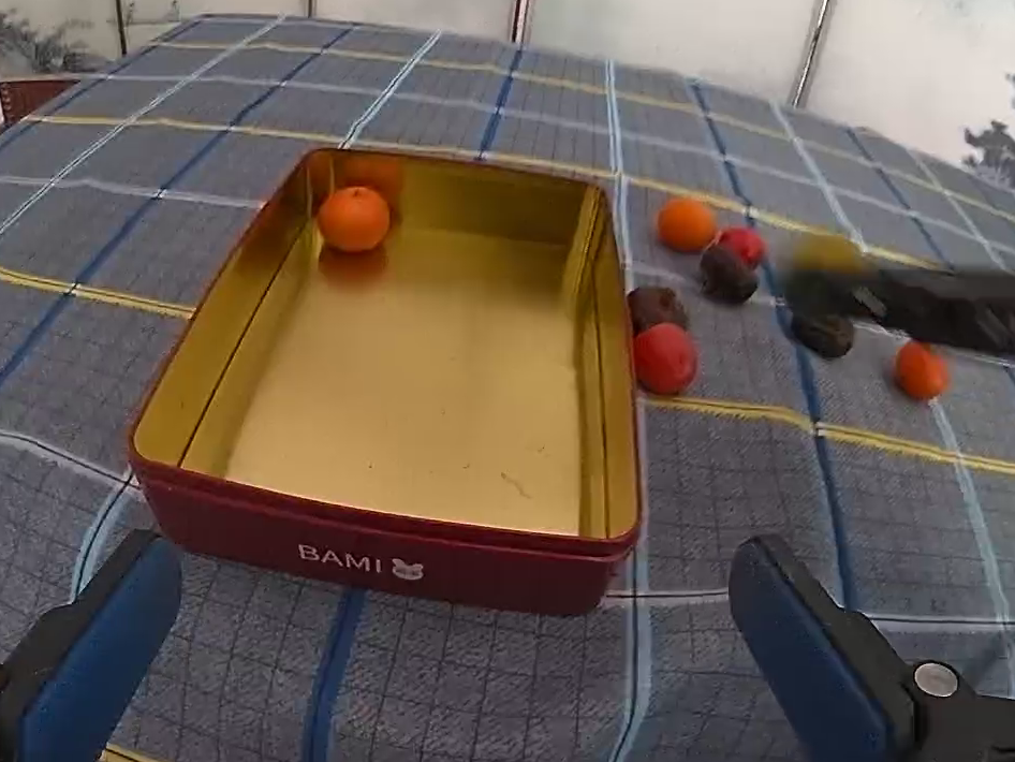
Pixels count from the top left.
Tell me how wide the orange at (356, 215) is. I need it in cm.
Looks like 4.1 centimetres.
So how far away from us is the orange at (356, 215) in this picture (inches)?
Approximately 14.1 inches.
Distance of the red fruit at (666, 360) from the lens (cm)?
The camera is 30.2 centimetres from the red fruit at (666, 360).
